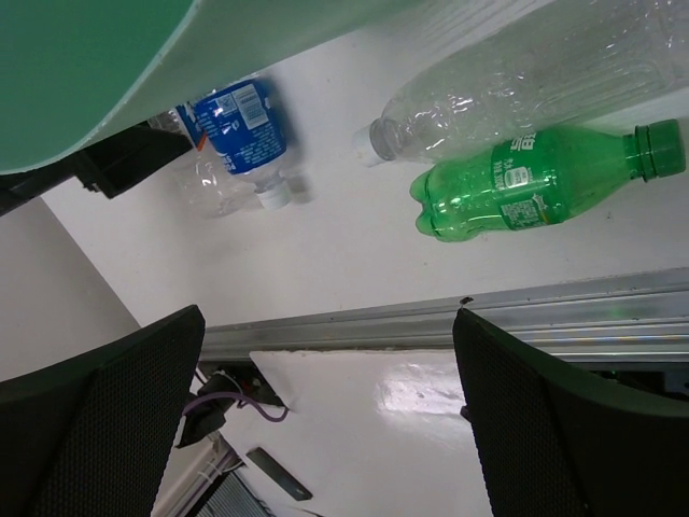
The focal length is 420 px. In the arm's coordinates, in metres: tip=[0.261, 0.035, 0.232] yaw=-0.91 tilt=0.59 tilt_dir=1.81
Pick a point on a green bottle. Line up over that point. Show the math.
Green bottle: pixel (542, 178)
Where the gripper would land: (478, 148)
Error right in the picture ≈ 0.042 m
Error up in the picture ≈ -0.005 m
Picture right, in the arm's axes = (cos(yaw), sin(yaw)) = (cos(-0.91), sin(-0.91)) = (0.614, -0.790)
Picture up, in the arm's axes = (-sin(yaw), cos(yaw)) = (0.790, 0.614)
Move = error right × picture right + error up × picture up = 0.042 × (0.614, -0.790) + (-0.005) × (0.790, 0.614) = (0.022, -0.036) m
Goal = tip + move = (0.261, 0.035) + (0.022, -0.036) = (0.283, -0.001) m
Length of the move = √(0.022² + (-0.036)²) = 0.042 m
Lined up to begin with (within 0.02 m)? 0.042 ≥ 0.02, so no
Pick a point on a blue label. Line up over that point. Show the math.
Blue label: pixel (238, 119)
Where the gripper would land: (478, 148)
Error right in the picture ≈ -0.206 m
Error up in the picture ≈ -0.017 m, ignoring height (the point only appears above the landing spot because of the viewpoint)
Picture right, in the arm's axes = (cos(yaw), sin(yaw)) = (cos(-0.91), sin(-0.91)) = (0.614, -0.790)
Picture up, in the arm's axes = (-sin(yaw), cos(yaw)) = (0.790, 0.614)
Move = error right × picture right + error up × picture up = -0.206 × (0.614, -0.790) + (-0.017) × (0.790, 0.614) = (-0.140, 0.152) m
Goal = tip + move = (0.261, 0.035) + (-0.140, 0.152) = (0.121, 0.187) m
Length of the move = √((-0.140)² + 0.152²) = 0.207 m
Lined up to begin with (within 0.02 m)? 0.207 ≥ 0.02, so no
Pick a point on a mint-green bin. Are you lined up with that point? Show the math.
Mint-green bin: pixel (92, 67)
Where the gripper would land: (478, 148)
Error right in the picture ≈ -0.110 m
Error up in the picture ≈ 0.067 m
Picture right, in the arm's axes = (cos(yaw), sin(yaw)) = (cos(-0.91), sin(-0.91)) = (0.614, -0.790)
Picture up, in the arm's axes = (-sin(yaw), cos(yaw)) = (0.790, 0.614)
Move = error right × picture right + error up × picture up = -0.110 × (0.614, -0.790) + 0.067 × (0.790, 0.614) = (-0.015, 0.128) m
Goal = tip + move = (0.261, 0.035) + (-0.015, 0.128) = (0.246, 0.163) m
Length of the move = √((-0.015)² + 0.128²) = 0.129 m
Lined up (within 0.02 m)? 0.129 ≥ 0.02, so no
